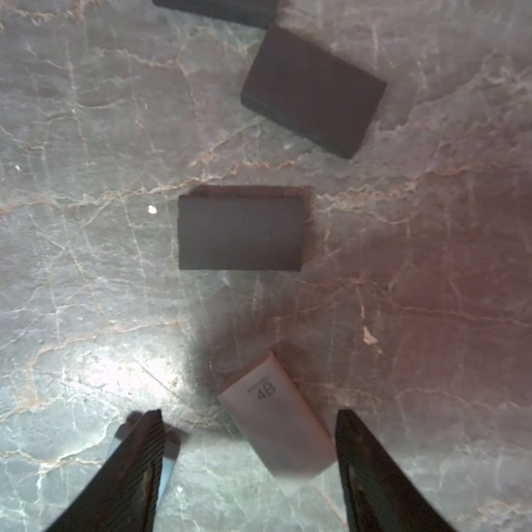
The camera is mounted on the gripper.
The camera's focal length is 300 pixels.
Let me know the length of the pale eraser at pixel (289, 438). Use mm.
45

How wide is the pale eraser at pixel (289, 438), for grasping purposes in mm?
25

